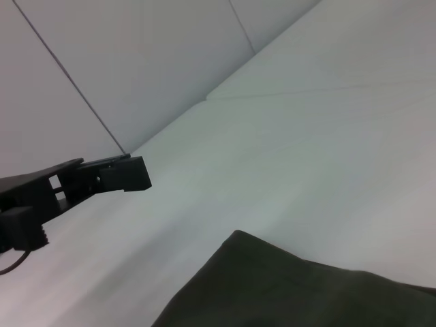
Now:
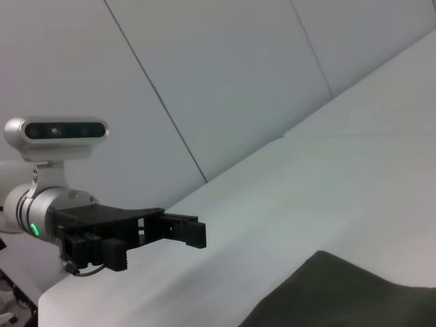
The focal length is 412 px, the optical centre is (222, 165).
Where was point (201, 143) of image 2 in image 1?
[115, 113]
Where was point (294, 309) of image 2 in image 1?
[208, 305]
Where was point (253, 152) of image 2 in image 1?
[176, 118]
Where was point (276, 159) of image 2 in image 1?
[199, 124]
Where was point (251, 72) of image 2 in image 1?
[164, 29]
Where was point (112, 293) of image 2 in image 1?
[20, 294]
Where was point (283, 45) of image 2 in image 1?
out of view
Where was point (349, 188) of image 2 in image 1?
[271, 152]
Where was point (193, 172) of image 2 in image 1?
[111, 145]
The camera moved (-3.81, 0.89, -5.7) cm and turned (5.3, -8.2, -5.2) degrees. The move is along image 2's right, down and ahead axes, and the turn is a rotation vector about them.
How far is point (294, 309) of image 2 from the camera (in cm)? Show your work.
In image 1: (208, 305)
Lens distortion: small
Without the rotation = (208, 305) rotated by (-5.3, 8.2, 5.2) degrees = (253, 350)
Shift in x = 253 - 294 = -41 px
Pixels from centre = 253 - 222 = 31 px
Depth = (focal length * move right - pixels from centre * move ahead) / shift = (412 * (-3.81) - 31 * (-5.7)) / (-41) = (-1569.72 - (-176.7)) / (-41) = -1393.02 / (-41) = 34.0 cm
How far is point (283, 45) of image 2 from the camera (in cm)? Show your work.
In image 1: out of view, so can't triangulate
Depth ≈ 95.9 cm
